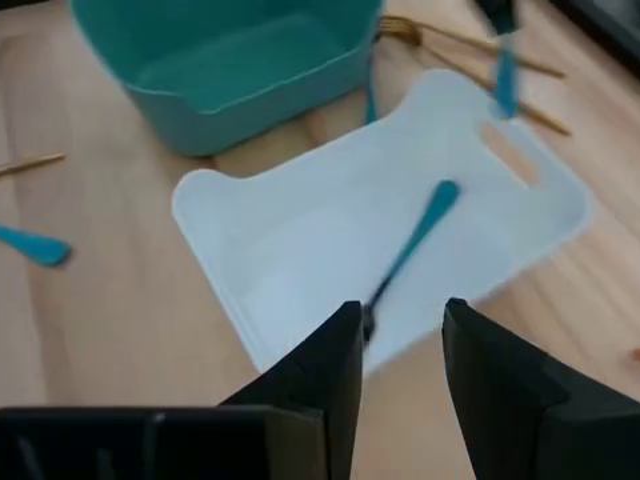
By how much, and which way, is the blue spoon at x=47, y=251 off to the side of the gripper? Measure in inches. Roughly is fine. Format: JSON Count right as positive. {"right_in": -9}
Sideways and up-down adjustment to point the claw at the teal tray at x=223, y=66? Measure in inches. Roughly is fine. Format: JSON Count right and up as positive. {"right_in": -5, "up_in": 3}
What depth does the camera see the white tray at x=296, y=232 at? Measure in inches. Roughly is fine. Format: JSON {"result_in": 12}
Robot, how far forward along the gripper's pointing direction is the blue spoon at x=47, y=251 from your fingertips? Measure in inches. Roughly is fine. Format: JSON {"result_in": 7}
